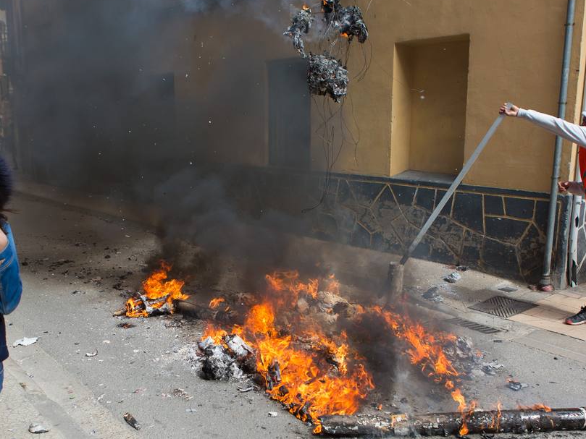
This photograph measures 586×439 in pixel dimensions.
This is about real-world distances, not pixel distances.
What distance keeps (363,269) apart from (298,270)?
990mm

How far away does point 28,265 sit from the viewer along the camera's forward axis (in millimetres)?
7920

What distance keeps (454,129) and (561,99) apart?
1.62 meters

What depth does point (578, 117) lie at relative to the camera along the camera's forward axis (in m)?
6.31

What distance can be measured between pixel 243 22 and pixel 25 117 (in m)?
12.8

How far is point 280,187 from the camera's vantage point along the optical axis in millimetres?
9648

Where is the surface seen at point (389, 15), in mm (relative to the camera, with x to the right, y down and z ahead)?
(1184, -2530, 7878)

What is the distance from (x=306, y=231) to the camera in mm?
9246

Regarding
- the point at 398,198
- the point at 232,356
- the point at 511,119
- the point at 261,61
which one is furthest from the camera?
the point at 261,61

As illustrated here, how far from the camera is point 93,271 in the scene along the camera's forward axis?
754 cm

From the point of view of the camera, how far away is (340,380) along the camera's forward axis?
414 centimetres

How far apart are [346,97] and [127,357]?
5063mm

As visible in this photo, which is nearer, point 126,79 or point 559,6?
point 559,6

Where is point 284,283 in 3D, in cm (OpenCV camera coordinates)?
(-9, 65, 619)

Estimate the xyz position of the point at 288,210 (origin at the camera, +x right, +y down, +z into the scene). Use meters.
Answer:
(-0.08, -0.14, 9.54)

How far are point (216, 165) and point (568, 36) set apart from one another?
6.25 metres

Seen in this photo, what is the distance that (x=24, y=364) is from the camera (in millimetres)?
4625

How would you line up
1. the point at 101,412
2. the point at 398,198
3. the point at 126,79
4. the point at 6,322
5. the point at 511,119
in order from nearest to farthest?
the point at 101,412
the point at 6,322
the point at 511,119
the point at 398,198
the point at 126,79

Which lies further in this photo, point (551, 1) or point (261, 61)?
point (261, 61)

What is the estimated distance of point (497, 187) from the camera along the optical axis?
6.88m

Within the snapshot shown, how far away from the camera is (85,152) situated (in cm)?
1622

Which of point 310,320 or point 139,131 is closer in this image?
point 310,320

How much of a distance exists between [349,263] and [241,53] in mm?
4318
